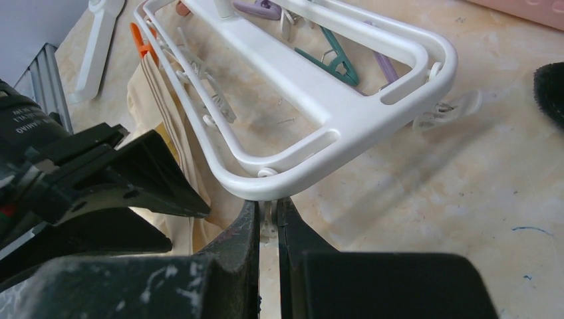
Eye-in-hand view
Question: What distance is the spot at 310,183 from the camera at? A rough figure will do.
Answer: About 123 millimetres

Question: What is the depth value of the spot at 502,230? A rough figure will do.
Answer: About 175 millimetres

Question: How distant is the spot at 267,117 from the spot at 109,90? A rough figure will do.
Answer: About 302 millimetres

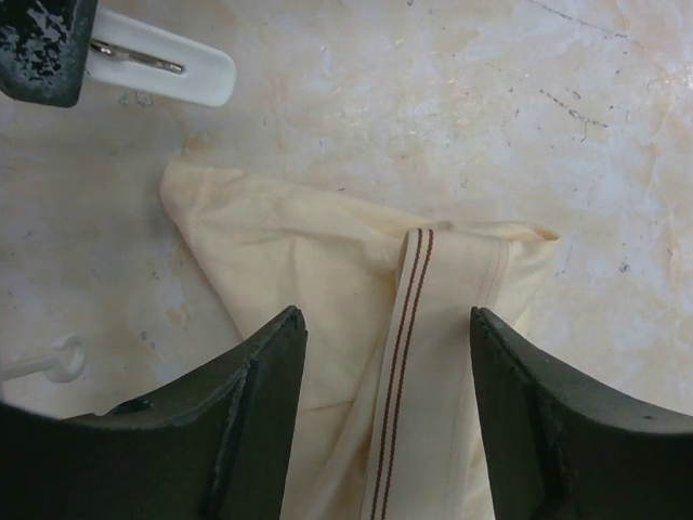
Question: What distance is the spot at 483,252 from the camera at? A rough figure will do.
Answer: About 147 millimetres

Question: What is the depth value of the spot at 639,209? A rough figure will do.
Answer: About 184 millimetres

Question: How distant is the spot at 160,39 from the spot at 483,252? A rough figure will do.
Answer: About 106 millimetres

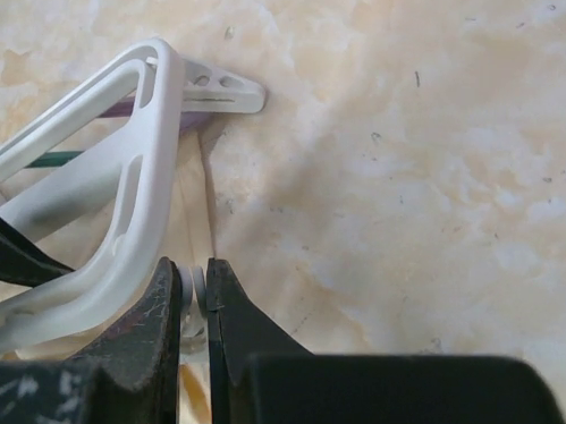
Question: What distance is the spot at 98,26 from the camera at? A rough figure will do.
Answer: About 305 millimetres

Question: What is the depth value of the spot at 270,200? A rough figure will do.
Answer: About 242 millimetres

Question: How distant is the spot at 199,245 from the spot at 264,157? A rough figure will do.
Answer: About 56 millimetres

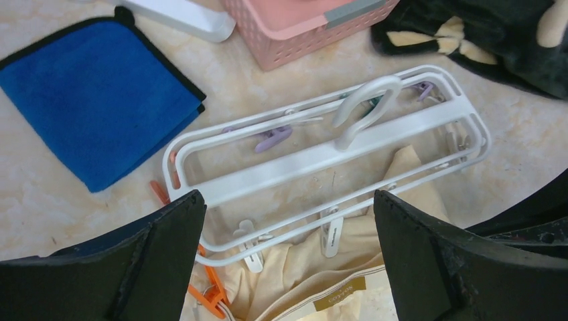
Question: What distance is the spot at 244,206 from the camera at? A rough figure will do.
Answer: About 318 millimetres

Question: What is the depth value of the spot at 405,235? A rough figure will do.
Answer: About 108 millimetres

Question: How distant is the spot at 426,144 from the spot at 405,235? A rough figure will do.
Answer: About 301 millimetres

